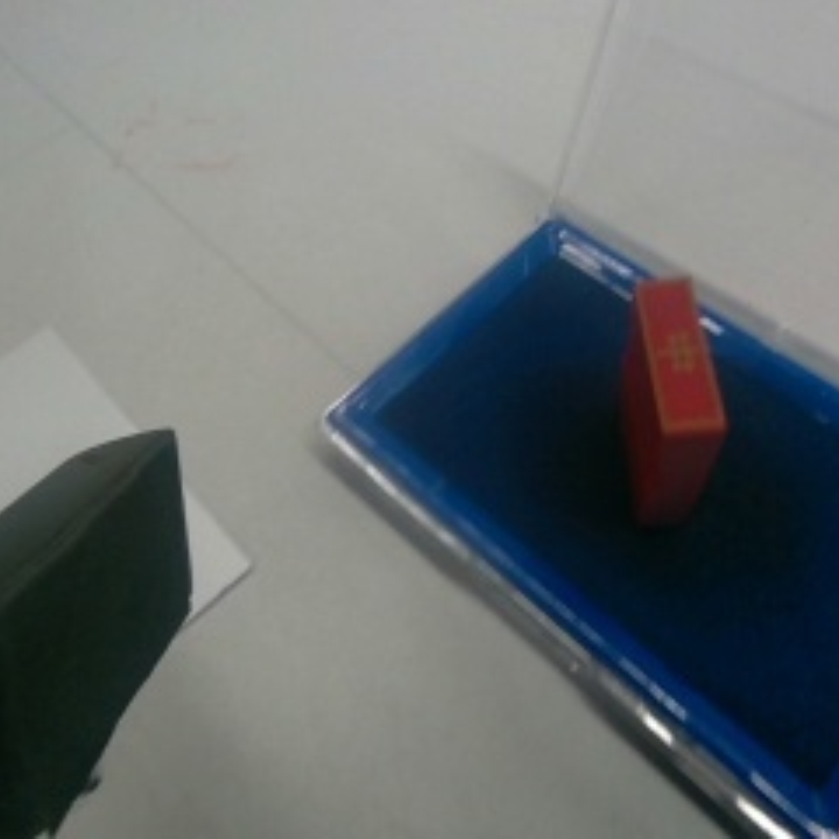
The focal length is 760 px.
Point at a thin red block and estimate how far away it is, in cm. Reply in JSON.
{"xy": [672, 393], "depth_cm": 12.8}
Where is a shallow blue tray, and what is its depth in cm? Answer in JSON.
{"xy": [707, 610], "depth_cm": 15.0}
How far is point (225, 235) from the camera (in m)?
0.236
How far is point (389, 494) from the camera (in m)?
0.173
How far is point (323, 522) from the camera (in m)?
0.185
